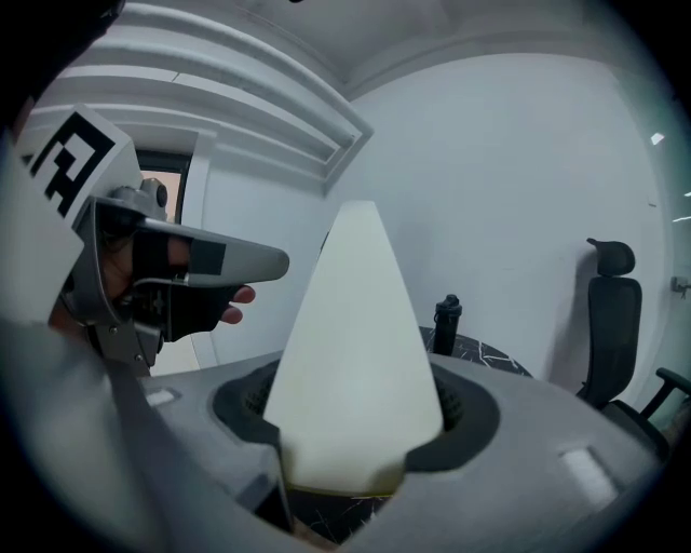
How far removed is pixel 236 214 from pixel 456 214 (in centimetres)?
132.6

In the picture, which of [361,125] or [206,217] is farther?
[361,125]

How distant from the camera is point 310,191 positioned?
1.323 metres

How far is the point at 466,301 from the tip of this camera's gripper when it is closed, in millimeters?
966

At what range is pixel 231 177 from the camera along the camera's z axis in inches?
33.02

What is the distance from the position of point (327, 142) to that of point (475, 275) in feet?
5.142

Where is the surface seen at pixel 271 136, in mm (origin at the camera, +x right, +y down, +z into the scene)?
(-598, -1046, 988)

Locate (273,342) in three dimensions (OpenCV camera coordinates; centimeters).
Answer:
(-54.7, 52.4, 107.9)

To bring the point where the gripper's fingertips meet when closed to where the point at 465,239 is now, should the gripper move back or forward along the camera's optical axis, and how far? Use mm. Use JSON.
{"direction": "forward", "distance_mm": 680}

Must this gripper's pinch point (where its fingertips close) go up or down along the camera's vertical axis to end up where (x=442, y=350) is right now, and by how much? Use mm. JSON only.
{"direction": "down", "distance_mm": 225}

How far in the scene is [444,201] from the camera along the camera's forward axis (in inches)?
33.11

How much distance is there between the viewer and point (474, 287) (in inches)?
30.30

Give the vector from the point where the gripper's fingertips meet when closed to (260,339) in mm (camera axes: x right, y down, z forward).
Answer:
(-602, 422, 900)

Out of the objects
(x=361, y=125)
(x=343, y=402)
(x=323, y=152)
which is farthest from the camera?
(x=323, y=152)

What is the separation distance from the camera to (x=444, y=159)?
80.4cm

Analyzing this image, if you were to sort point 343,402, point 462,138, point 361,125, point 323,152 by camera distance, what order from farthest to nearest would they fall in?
point 323,152 > point 361,125 > point 462,138 > point 343,402

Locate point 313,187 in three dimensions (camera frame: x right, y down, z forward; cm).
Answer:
(-31.1, -74.8, 134.9)

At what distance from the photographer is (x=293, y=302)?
47.93 inches

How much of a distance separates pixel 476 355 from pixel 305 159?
1750 millimetres

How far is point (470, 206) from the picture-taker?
0.755 metres

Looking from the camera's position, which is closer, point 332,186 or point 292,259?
point 292,259

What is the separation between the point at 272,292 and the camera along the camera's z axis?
42.96 inches

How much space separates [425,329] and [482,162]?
3.236 ft

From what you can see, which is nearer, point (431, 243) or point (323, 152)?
point (431, 243)

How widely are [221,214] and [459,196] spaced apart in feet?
4.624

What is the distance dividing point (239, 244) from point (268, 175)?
126.8cm

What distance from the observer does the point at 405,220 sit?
1.001m
